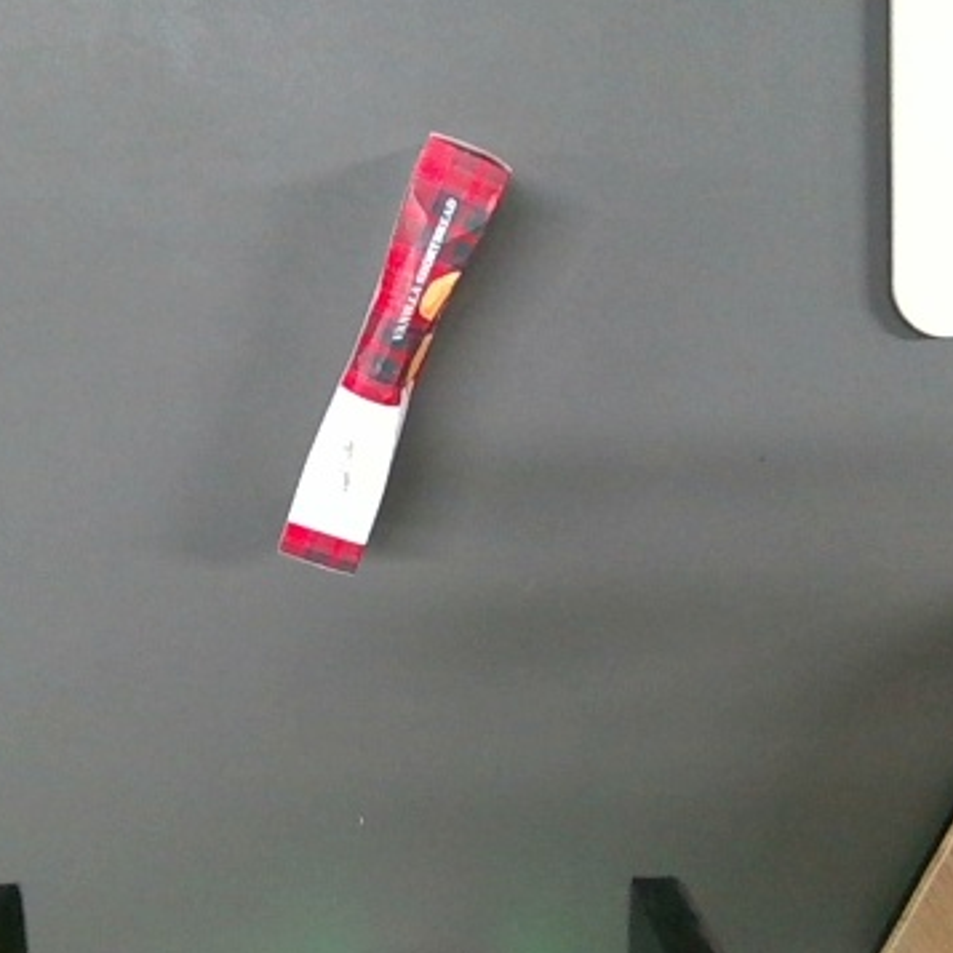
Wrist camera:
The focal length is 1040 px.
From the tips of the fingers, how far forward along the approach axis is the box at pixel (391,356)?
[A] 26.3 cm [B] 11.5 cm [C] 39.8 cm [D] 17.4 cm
[C]
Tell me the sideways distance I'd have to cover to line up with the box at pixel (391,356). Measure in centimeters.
1.1 cm right
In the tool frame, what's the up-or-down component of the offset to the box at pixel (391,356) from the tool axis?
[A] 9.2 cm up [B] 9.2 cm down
[A]
